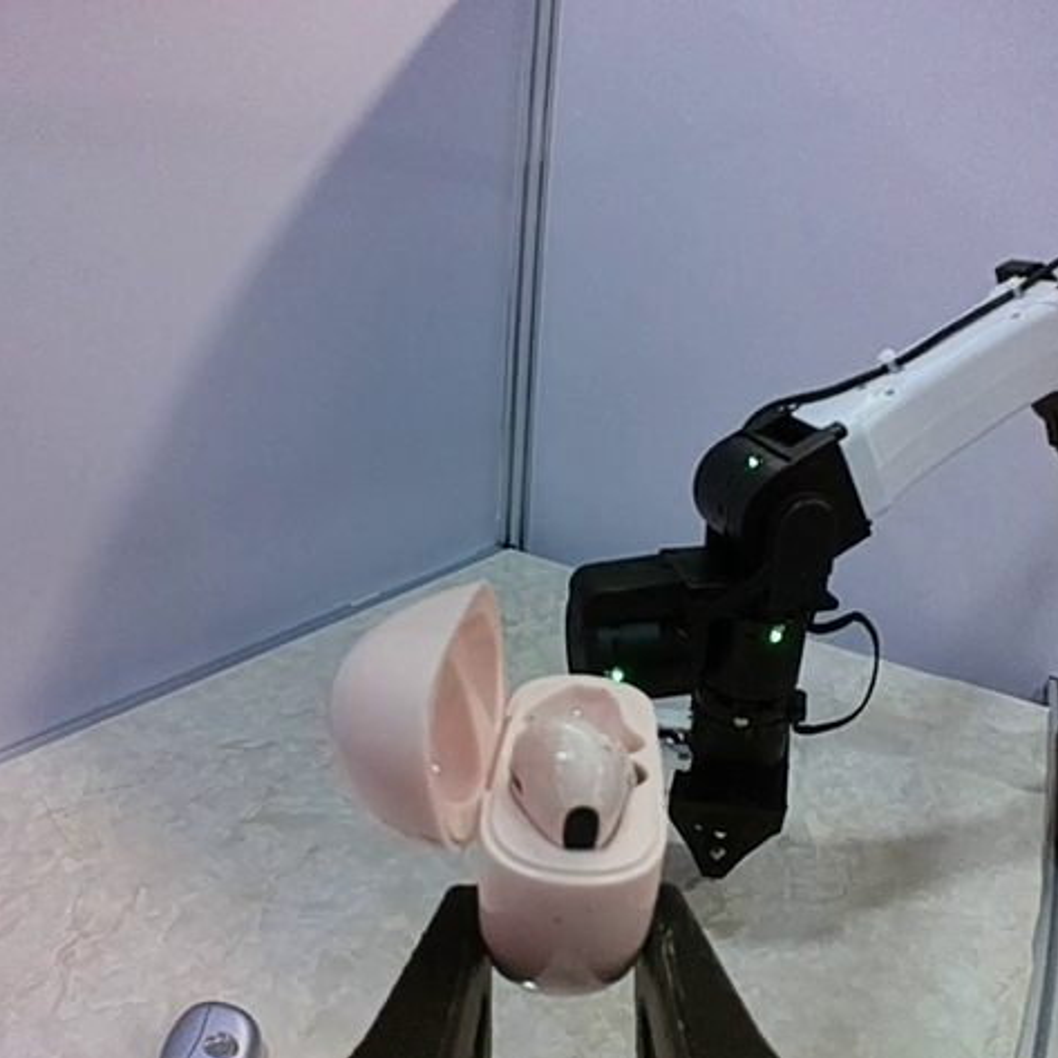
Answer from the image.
Question: What's the minimum gripper opening that fits around the earbud?
Answer: 13 mm

Question: Quick check: how far is the pale pink charging case seen at (423, 716) from the earbud seen at (573, 772)?
Answer: 17 mm

Question: what depth is the pale pink charging case at
Answer: 74 mm

